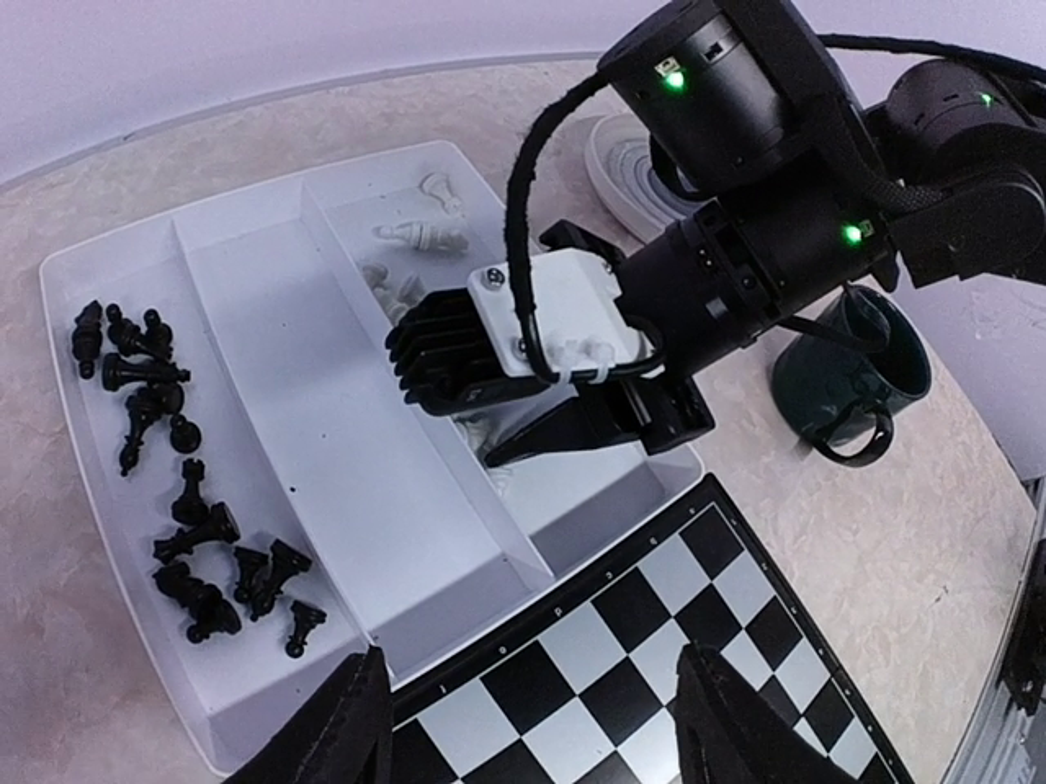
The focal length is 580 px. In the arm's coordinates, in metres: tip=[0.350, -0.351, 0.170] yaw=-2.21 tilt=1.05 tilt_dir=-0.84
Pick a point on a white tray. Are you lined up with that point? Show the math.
White tray: pixel (329, 466)
Going straight down, the gripper lands at: (421, 699)
Gap right in the image: about -0.048 m
Gap up in the image: about 0.105 m
Image right, in the arm's axes = (cos(yaw), sin(yaw)) = (cos(-2.21), sin(-2.21)) = (-0.597, -0.803)
Image up, in the arm's axes = (-sin(yaw), cos(yaw)) = (0.803, -0.597)
Move = gap right * image right + gap up * image up = -0.048 * (-0.597, -0.803) + 0.105 * (0.803, -0.597) = (0.113, -0.024) m
Goal = tip + move = (0.350, -0.351) + (0.113, -0.024) = (0.463, -0.375) m
Length of the move = sqrt(0.113^2 + (-0.024)^2) = 0.116 m
Lined up (within 0.02 m)? 0.116 >= 0.02, so no
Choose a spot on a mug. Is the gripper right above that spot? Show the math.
Mug: pixel (837, 392)
Going straight down, the gripper lands at: (421, 699)
Gap right in the image: about 0.244 m
Gap up in the image: about 0.165 m
Image right, in the arm's axes = (cos(yaw), sin(yaw)) = (cos(-2.21), sin(-2.21)) = (-0.597, -0.803)
Image up, in the arm's axes = (-sin(yaw), cos(yaw)) = (0.803, -0.597)
Move = gap right * image right + gap up * image up = 0.244 * (-0.597, -0.803) + 0.165 * (0.803, -0.597) = (-0.013, -0.294) m
Goal = tip + move = (0.350, -0.351) + (-0.013, -0.294) = (0.337, -0.645) m
Length of the move = sqrt((-0.013)^2 + (-0.294)^2) = 0.294 m
Lined up (within 0.02 m)? 0.294 >= 0.02, so no
